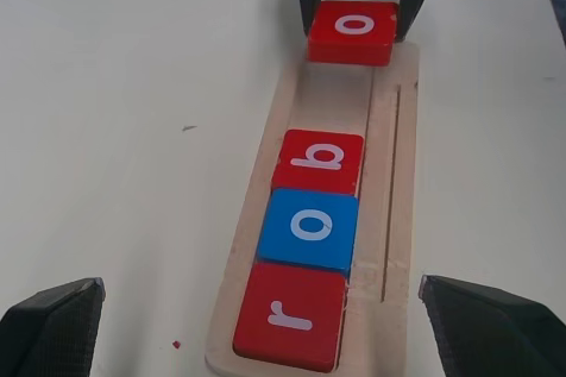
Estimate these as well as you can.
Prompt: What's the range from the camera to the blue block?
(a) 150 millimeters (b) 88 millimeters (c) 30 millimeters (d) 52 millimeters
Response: a

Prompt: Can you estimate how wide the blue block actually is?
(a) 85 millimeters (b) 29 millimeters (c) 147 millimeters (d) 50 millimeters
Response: b

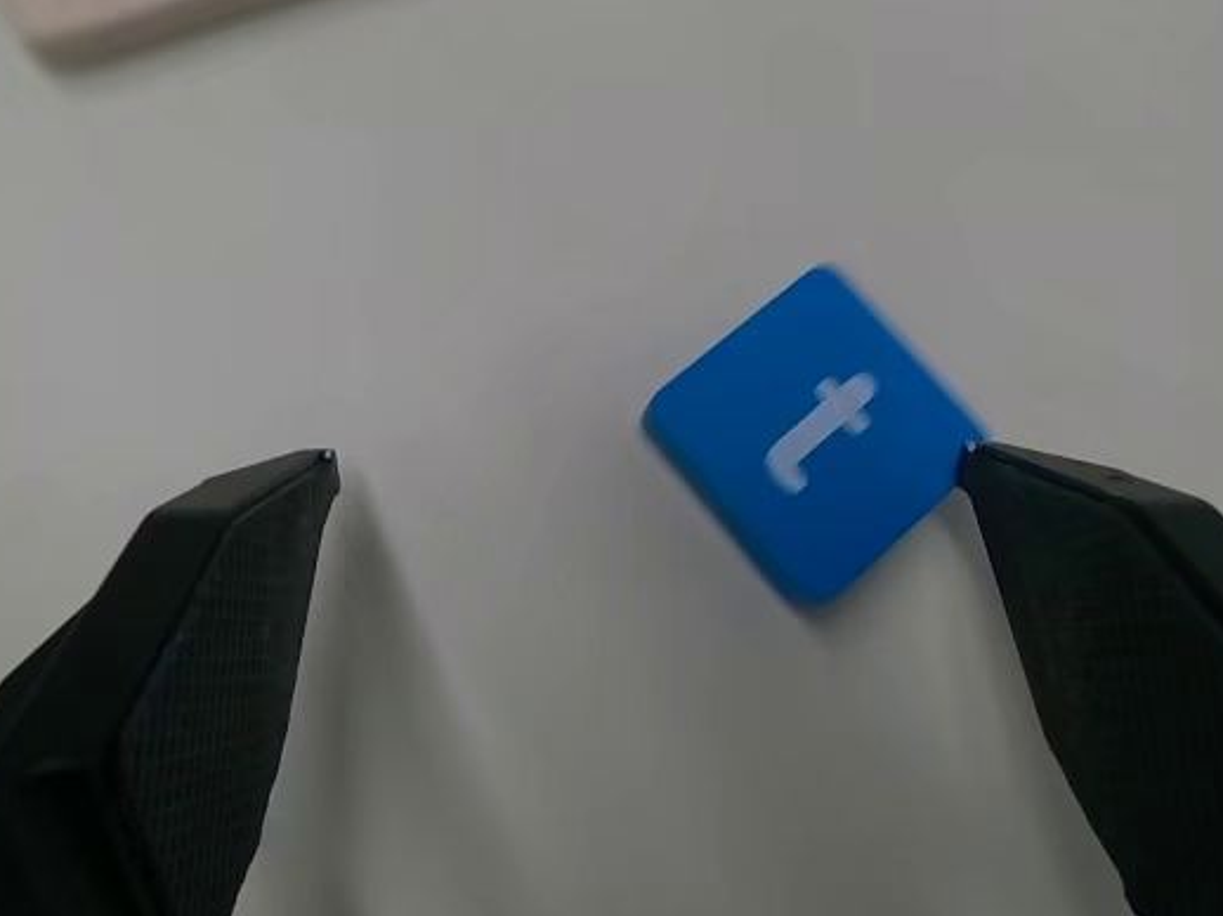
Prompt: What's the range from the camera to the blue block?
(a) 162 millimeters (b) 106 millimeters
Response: b

